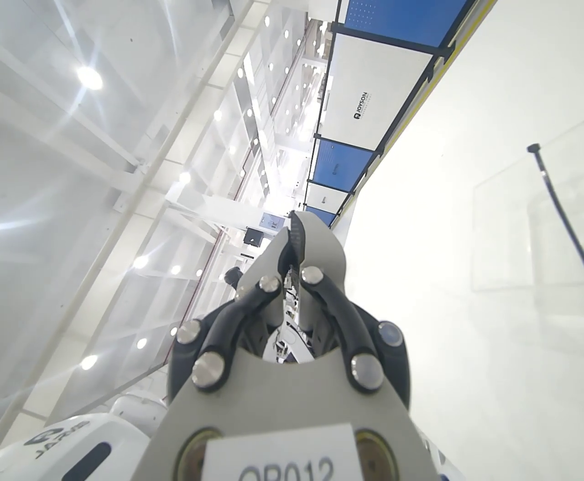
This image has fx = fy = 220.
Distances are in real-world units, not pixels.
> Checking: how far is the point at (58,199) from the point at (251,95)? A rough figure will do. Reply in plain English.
I get 5.9 meters.
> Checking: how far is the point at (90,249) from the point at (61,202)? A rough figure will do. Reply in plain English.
I get 1.3 meters.
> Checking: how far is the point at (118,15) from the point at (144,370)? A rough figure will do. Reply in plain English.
I get 8.5 meters.
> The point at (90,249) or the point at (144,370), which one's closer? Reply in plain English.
The point at (90,249) is nearer.
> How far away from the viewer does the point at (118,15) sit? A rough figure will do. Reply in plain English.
The camera is 3.3 meters from the point at (118,15).
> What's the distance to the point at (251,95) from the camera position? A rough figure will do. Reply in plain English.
Depth: 6.9 meters.
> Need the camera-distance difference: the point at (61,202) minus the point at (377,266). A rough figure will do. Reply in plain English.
About 3.2 meters further away.
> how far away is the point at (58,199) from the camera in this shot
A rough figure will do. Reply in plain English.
3.6 meters, roughly.
